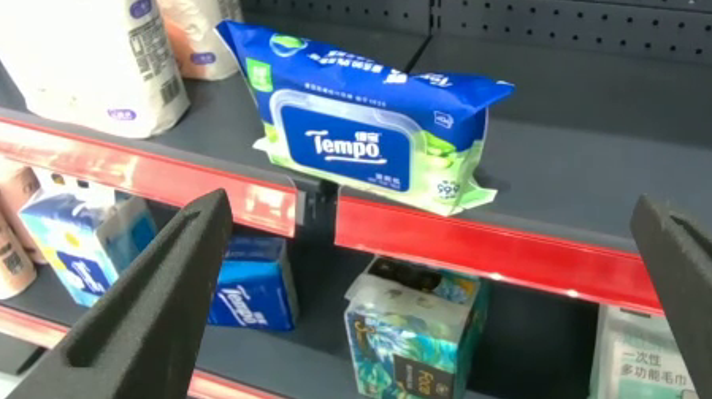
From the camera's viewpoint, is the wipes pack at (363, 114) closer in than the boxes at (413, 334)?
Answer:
Yes.
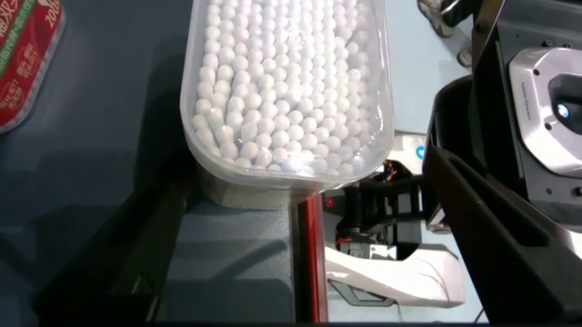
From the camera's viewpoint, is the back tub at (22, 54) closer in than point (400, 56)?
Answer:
Yes.
